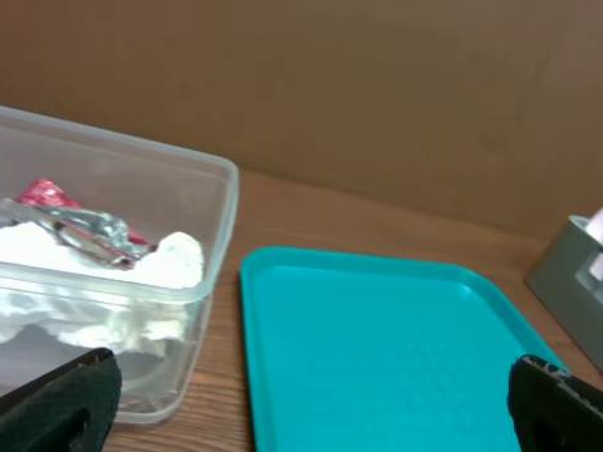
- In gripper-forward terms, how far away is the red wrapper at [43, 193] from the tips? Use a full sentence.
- The approach-axis offset between the TCP and the red wrapper at [43, 193] is 23.8 centimeters.
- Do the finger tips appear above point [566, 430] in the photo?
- Yes.
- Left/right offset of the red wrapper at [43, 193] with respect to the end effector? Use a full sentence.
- Laterally, the red wrapper at [43, 193] lies away from the gripper tips by 22.4 centimeters to the left.
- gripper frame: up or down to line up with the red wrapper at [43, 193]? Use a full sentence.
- In the tool frame, pointing straight at the red wrapper at [43, 193] requires the gripper to move down.
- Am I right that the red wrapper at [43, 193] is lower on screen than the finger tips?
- No.
